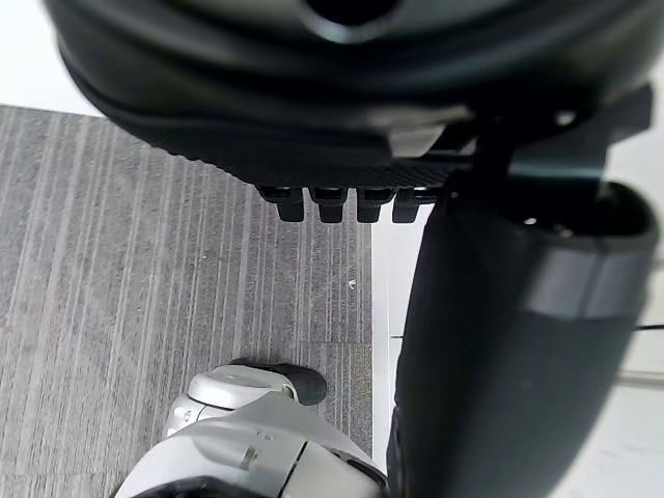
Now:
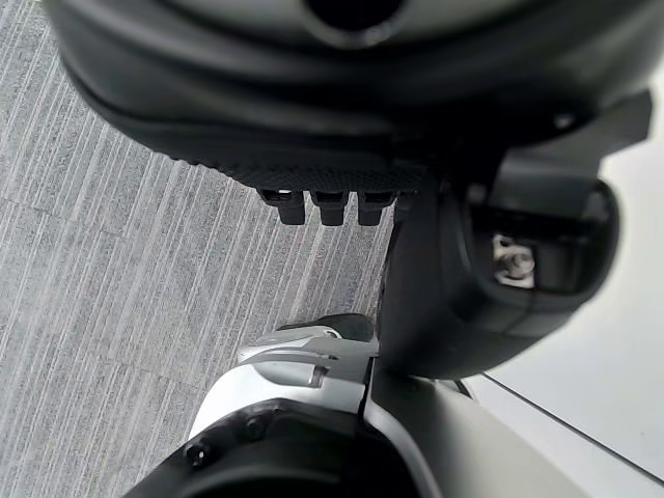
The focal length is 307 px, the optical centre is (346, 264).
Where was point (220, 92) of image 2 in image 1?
on the gripper
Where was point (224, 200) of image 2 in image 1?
[132, 250]
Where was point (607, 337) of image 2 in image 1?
hidden
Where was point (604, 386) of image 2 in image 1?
hidden
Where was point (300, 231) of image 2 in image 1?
[225, 263]
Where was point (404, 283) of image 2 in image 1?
on the gripper
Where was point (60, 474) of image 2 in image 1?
out of view
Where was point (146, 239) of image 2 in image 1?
[40, 316]
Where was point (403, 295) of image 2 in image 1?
on the gripper
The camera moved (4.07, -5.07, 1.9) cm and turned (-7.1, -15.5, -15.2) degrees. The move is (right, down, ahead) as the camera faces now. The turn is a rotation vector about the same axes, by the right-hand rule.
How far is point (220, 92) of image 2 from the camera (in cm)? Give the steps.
In image 1: it moves with the camera, so can't triangulate
Depth ≈ 4.5 cm
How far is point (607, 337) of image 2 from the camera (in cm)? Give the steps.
In image 1: hidden, so can't triangulate
Depth ≈ 23.8 cm
